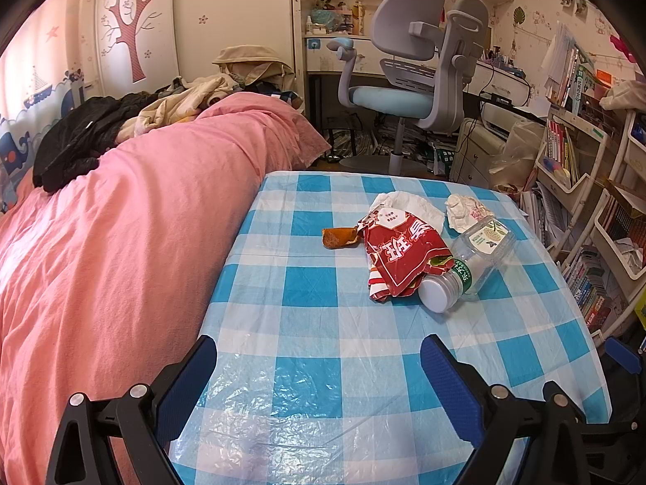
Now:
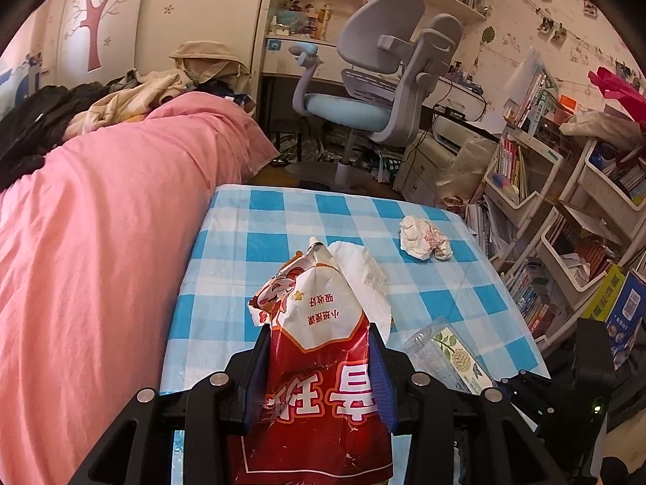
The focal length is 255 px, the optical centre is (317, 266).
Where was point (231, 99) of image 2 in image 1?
[277, 96]
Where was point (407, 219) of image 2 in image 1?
[452, 197]
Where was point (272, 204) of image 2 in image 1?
[319, 186]
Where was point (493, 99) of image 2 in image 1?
[535, 81]
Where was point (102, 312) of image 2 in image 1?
[147, 275]
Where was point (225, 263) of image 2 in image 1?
[270, 237]
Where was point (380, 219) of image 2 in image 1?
[427, 198]
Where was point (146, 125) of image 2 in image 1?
[196, 124]
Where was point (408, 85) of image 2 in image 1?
[445, 69]
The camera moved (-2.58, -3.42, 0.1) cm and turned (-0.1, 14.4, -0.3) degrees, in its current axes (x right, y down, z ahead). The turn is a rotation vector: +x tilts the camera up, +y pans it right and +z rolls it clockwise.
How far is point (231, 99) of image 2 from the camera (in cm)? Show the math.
In image 1: (277, 96)
Lens distortion: too large to triangulate
Estimated depth: about 62.1 cm
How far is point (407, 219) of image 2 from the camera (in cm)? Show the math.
In image 1: (452, 197)
Lens distortion: too large to triangulate
Estimated depth: about 39.2 cm
